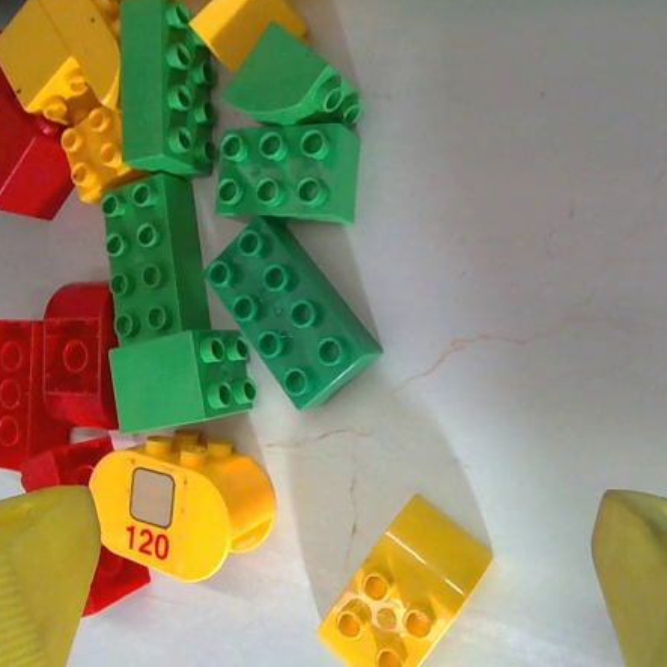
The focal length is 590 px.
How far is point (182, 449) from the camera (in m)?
0.210
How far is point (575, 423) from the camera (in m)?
0.184
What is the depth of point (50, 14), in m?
0.237
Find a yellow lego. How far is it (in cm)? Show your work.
Location: (423, 569)
Endpoints: (361, 565), (447, 626)
Size in pixels = √((447 - 361)² + (626 - 565)²) = 105 px
Actual size ≈ 3.1 cm
Distance from the camera = focal length · actual size / size in pixels = 590 · 3.1 / 105 = 17.4 cm
